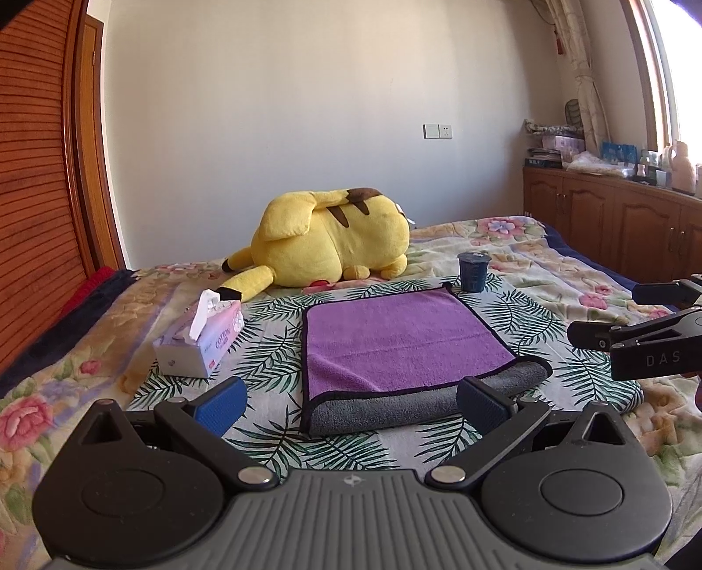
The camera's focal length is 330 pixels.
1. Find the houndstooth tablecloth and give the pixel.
not in this picture
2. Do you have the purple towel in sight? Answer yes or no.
yes
